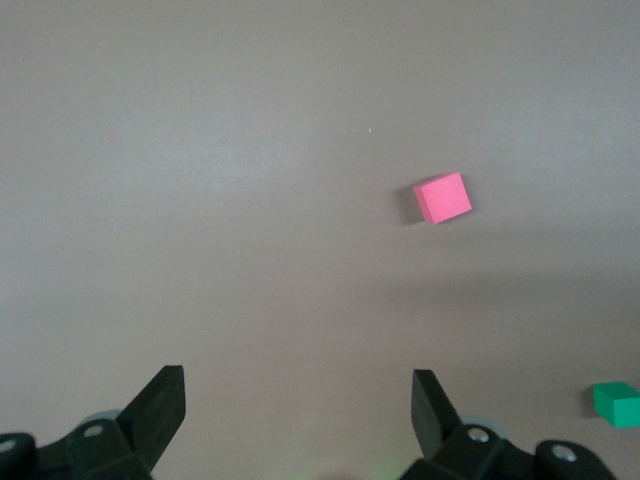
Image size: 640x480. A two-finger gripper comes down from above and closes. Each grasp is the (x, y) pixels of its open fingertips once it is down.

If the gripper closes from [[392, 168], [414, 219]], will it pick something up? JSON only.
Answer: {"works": false, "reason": "misses"}

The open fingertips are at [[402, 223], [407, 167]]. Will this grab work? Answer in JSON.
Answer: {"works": false, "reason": "misses"}

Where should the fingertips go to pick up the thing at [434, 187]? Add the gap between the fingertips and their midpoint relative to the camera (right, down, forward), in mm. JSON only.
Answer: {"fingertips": [[437, 225], [442, 169]], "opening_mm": 87, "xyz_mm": [180, -72, 597]}

